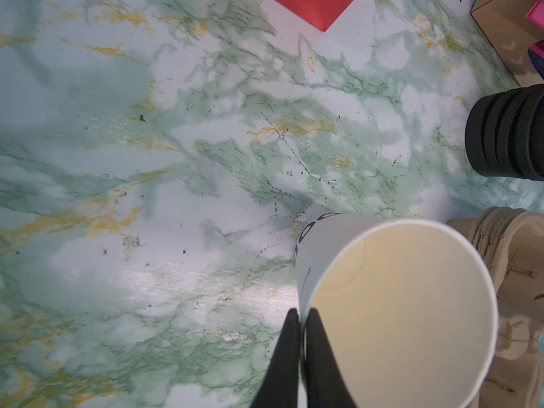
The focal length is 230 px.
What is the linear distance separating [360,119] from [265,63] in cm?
9.4

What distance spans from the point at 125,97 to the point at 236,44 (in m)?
0.081

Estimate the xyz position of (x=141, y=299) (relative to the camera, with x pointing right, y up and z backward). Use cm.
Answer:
(-8.8, -6.1, -17.5)

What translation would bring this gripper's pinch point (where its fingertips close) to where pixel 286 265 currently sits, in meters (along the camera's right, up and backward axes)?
(0.002, -0.003, -0.101)

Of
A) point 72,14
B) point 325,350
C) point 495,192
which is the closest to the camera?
point 325,350

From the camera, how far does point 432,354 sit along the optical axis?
0.107 metres

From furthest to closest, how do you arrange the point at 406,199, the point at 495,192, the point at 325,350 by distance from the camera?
the point at 495,192
the point at 406,199
the point at 325,350

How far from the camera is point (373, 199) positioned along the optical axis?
0.691 feet

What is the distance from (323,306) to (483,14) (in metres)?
0.315

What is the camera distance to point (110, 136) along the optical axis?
0.157m

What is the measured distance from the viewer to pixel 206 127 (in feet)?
0.553

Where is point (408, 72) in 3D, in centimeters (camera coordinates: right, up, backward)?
(13.4, 12.0, -20.2)

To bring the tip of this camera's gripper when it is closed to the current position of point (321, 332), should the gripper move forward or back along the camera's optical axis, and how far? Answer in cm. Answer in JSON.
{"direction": "back", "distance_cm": 1.7}

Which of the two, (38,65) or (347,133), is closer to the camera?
(38,65)

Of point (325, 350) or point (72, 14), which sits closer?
point (325, 350)

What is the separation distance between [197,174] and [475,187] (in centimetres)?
30.4

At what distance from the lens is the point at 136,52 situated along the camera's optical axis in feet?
0.502

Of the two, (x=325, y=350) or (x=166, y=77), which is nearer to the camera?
(x=325, y=350)

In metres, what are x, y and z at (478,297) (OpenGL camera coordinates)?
(0.092, -0.039, -0.093)

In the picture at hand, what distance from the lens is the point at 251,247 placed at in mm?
188

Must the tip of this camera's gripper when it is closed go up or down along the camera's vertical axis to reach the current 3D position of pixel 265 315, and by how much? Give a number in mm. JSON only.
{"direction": "down", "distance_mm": 42}

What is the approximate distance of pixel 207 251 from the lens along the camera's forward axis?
0.181 metres

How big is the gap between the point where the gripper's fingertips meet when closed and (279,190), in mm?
107

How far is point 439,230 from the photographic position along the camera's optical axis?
0.089m

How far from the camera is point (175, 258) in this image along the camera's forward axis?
0.578 feet

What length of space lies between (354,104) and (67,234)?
8.88 inches
